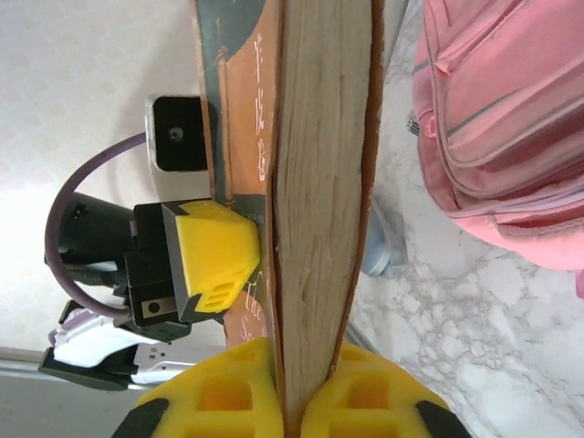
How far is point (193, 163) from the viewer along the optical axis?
213mm

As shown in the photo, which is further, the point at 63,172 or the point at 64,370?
the point at 63,172

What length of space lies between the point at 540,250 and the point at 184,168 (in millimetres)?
249

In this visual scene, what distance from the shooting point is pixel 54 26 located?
644 mm

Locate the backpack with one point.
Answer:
[502,119]

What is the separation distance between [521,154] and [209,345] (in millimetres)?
792

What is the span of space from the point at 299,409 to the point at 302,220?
0.037 meters

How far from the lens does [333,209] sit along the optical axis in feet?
0.215

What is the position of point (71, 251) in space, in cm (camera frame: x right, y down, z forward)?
(-14.8, 2.0, 23.9)

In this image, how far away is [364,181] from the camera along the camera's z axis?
0.068 meters

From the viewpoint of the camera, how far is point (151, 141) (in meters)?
0.200

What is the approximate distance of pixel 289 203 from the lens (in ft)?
0.205

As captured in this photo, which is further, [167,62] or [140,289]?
[167,62]

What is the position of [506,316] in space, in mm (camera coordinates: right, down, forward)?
(213, 93, 352)

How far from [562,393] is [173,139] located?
1.156 ft

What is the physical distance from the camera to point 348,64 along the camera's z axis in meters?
0.063

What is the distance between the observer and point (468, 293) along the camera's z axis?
406mm

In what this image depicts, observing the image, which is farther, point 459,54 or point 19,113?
point 19,113
